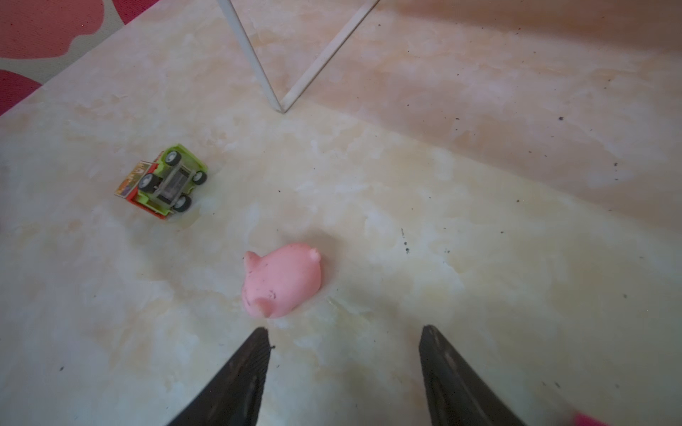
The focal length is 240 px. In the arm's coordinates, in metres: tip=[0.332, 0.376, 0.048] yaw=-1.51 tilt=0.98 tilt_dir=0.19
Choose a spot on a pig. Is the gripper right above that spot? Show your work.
Pig: at (282, 282)
Going straight down, the gripper lands at: (356, 343)
Gap right in the picture ≈ -0.035 m
Gap up in the picture ≈ 0.026 m
Picture right, in the arm's axes = (cos(yaw), sin(yaw)) = (cos(-1.51), sin(-1.51)) = (0.061, -0.998)
Picture up, in the arm's axes = (-sin(yaw), cos(yaw)) = (0.998, 0.061)
Move = gap right × picture right + gap up × picture up = -0.035 × (0.061, -0.998) + 0.026 × (0.998, 0.061) = (0.024, 0.037) m
Goal = tip + move = (0.332, 0.376) + (0.024, 0.037) = (0.356, 0.413) m
Length of the move = √(0.024² + 0.037²) = 0.044 m
Lined up (within 0.02 m)? 0.044 ≥ 0.02, so no
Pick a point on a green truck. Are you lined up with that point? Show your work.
Green truck: at (164, 183)
Going straight down, the gripper lands at: (356, 343)
Gap right in the picture ≈ -0.133 m
Gap up in the picture ≈ 0.093 m
Picture right, in the arm's axes = (cos(yaw), sin(yaw)) = (cos(-1.51), sin(-1.51)) = (0.061, -0.998)
Picture up, in the arm's axes = (-sin(yaw), cos(yaw)) = (0.998, 0.061)
Move = gap right × picture right + gap up × picture up = -0.133 × (0.061, -0.998) + 0.093 × (0.998, 0.061) = (0.085, 0.138) m
Goal = tip + move = (0.332, 0.376) + (0.085, 0.138) = (0.417, 0.514) m
Length of the move = √(0.085² + 0.138²) = 0.162 m
Lined up (within 0.02 m)? 0.162 ≥ 0.02, so no
